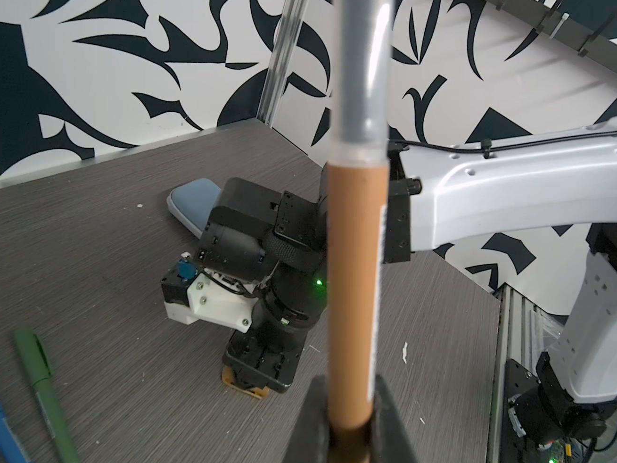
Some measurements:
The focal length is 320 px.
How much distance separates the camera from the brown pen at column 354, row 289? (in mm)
57 millimetres
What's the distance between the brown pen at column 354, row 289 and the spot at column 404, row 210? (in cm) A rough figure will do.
15 centimetres
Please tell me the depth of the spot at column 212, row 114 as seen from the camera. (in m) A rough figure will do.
0.73 metres
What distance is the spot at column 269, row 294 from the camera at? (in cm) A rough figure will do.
28 centimetres
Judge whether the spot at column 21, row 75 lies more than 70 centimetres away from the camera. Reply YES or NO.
NO
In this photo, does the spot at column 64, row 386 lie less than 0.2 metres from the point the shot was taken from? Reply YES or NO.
NO
